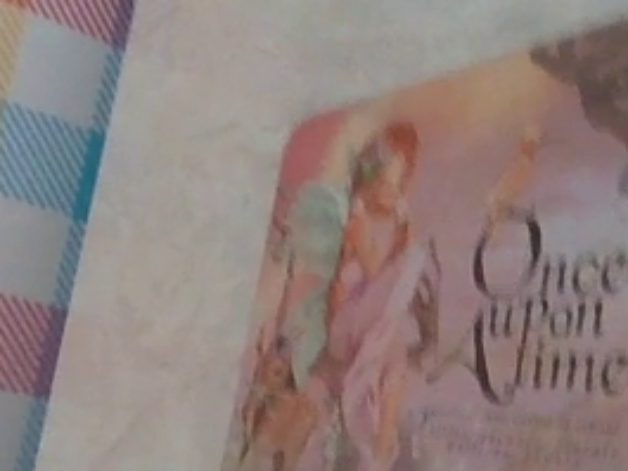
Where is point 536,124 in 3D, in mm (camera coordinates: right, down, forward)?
(68, -34, 309)

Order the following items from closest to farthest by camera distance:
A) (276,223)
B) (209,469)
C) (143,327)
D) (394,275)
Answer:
(394,275)
(276,223)
(209,469)
(143,327)

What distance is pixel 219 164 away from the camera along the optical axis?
647 mm

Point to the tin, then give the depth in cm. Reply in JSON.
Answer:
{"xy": [558, 342], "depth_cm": 27.8}

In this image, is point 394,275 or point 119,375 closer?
point 394,275

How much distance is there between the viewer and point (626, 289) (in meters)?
0.266

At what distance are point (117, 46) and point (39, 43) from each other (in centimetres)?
8.2

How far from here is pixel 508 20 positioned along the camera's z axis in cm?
46.1

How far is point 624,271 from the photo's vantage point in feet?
0.879

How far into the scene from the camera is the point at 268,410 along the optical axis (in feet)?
1.226

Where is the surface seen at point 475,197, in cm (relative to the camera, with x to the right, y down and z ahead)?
(5.2, -1.2, 32.1)

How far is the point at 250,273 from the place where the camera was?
578 millimetres

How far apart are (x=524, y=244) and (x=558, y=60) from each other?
0.059m

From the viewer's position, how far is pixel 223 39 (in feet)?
2.271

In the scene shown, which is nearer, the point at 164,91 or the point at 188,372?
the point at 188,372

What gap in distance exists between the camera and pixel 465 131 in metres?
0.333

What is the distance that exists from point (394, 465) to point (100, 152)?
25.83 inches

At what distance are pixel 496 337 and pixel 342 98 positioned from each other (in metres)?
0.279
